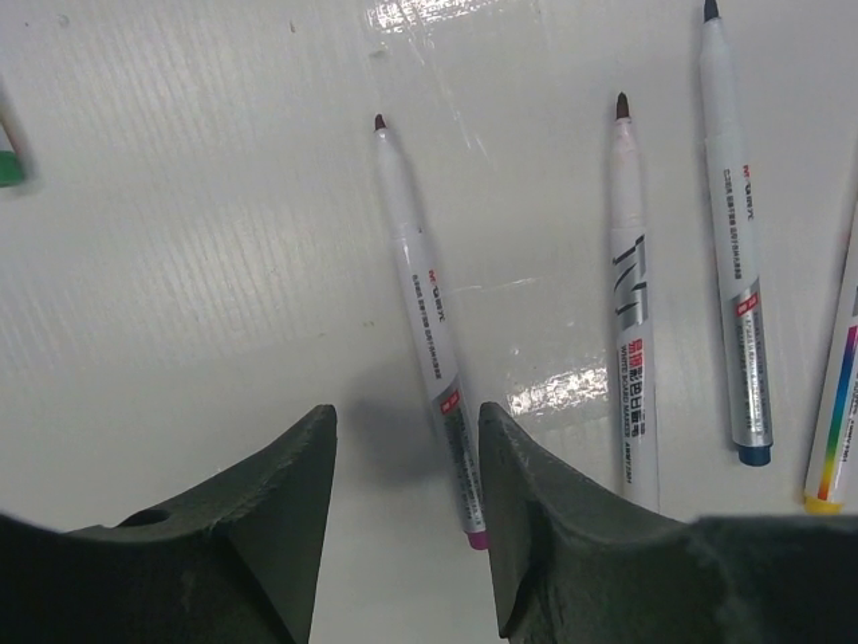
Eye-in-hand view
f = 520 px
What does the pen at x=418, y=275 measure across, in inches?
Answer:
~0.4in.
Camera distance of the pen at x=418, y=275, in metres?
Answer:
~0.148m.
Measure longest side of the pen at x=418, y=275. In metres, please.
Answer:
~0.132m.
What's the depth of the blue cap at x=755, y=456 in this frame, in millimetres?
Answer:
~158mm.
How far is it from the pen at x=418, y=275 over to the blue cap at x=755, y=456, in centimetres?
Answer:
~11.7cm.
